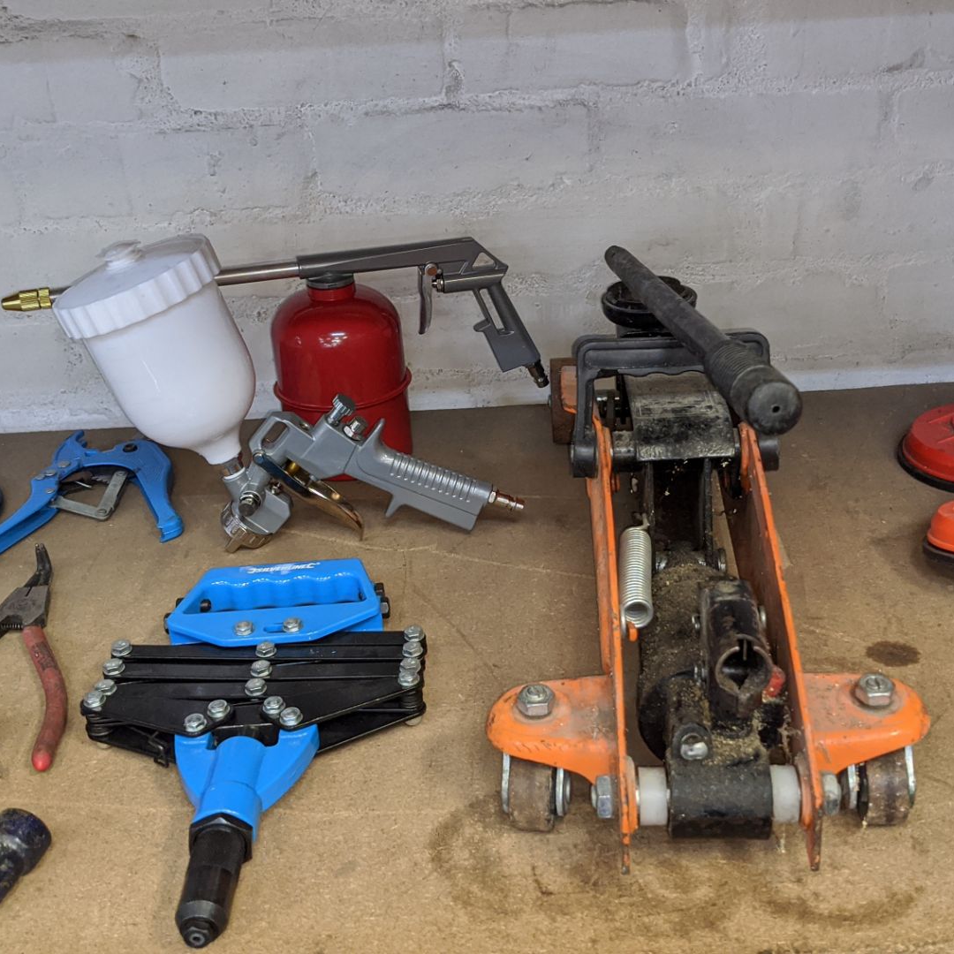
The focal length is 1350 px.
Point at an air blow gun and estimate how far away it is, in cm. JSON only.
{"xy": [432, 277], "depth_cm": 86.4}
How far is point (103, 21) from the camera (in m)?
0.91
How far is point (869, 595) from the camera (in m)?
0.78
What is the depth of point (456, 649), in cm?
75.5
